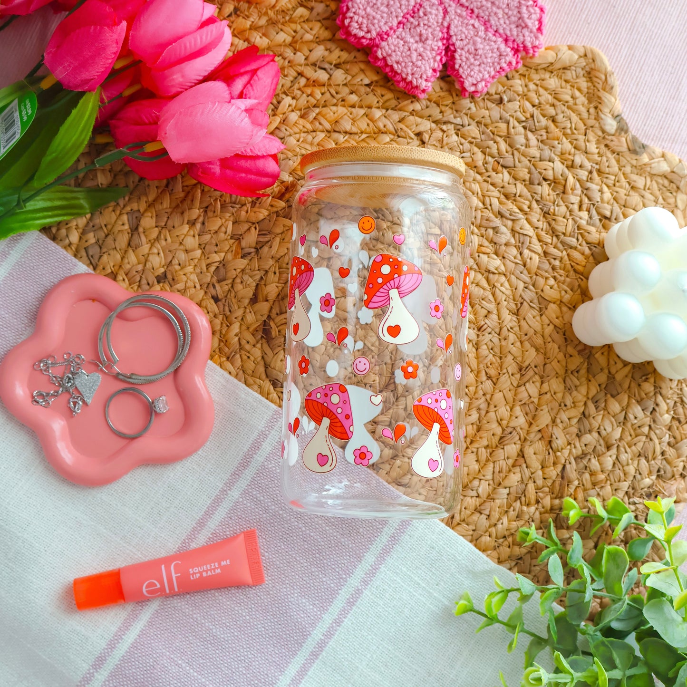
Q: How far apart, point to point, are the lip balm tube at (177, 574) and the orange cap on tube at (98, 590) (centimeters)? Roughly is fine.
A: about 3 centimetres
Q: the depth at the pink tulip at (208, 171) (centimeters)? Roughly is fine.
A: about 40 centimetres
Q: For this image, determine the depth of the lip balm tube at (177, 574). Answer in centimeters. Roughly is fine.
A: about 41 centimetres
Q: Measure the straight-line distance from the silver hoop earring at (165, 310) to the pink tulip at (208, 171). Answer in centimeters. Roughly is fine.
A: about 6 centimetres
